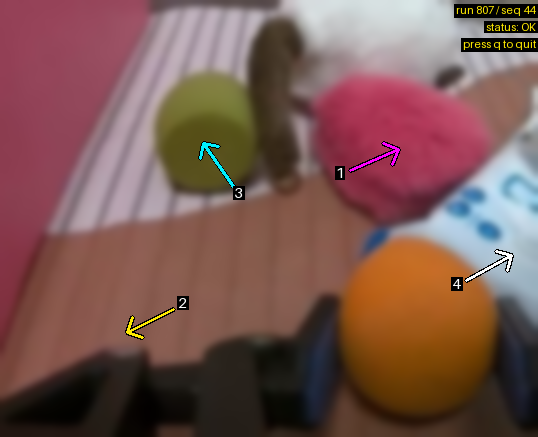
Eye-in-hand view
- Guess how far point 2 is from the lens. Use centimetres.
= 18.1
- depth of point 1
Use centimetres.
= 20.7
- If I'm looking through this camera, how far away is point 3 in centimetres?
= 21.4
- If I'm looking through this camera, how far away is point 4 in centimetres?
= 17.8
